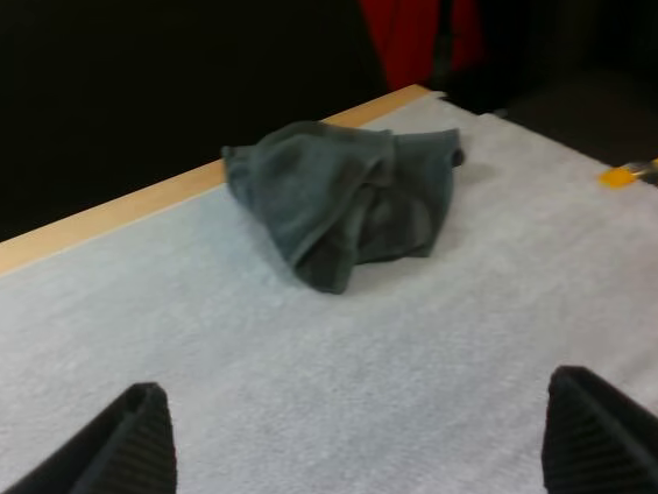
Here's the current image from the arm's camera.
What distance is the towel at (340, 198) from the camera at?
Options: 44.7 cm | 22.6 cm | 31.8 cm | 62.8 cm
62.8 cm
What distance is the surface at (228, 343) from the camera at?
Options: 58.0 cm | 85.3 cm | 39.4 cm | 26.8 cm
58.0 cm
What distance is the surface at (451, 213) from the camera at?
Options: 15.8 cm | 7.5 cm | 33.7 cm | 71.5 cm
71.5 cm
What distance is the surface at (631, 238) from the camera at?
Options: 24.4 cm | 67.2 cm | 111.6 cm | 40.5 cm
67.2 cm
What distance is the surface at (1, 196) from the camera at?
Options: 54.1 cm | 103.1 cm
103.1 cm
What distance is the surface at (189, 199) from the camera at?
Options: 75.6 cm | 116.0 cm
75.6 cm
